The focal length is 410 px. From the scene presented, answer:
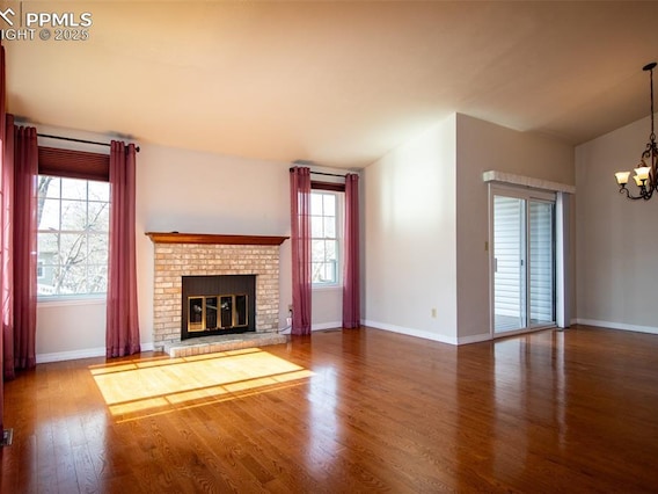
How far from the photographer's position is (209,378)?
3.88 m

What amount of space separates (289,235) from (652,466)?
473 centimetres

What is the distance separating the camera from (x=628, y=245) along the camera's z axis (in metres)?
6.50

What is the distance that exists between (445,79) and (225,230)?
333cm

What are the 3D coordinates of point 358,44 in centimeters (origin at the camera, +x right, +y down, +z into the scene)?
(26, -180, 366)

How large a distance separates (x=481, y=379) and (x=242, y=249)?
338 cm

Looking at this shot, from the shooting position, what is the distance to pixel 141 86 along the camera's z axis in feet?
12.7

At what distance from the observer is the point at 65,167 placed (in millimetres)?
4456

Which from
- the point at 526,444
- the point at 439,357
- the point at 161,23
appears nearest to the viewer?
the point at 526,444

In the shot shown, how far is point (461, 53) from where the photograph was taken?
4043 mm

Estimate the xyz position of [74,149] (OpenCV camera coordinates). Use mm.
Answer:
(-2889, -1111, 4563)

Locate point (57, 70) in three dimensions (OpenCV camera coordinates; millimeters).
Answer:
(-2366, -1537, 3493)

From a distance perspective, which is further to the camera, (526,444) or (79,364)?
(79,364)

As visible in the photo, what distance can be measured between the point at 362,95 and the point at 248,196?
2.19 m

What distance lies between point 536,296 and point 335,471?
554 cm

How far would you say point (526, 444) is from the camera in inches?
98.7

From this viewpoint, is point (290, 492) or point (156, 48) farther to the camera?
point (156, 48)

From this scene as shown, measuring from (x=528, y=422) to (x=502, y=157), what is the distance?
13.5ft

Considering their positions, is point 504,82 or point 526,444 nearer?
point 526,444

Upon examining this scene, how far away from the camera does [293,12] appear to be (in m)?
3.15

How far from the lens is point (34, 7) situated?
2.80 meters

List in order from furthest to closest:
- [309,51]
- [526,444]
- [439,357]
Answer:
[439,357] → [309,51] → [526,444]

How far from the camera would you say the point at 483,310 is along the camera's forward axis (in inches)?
220
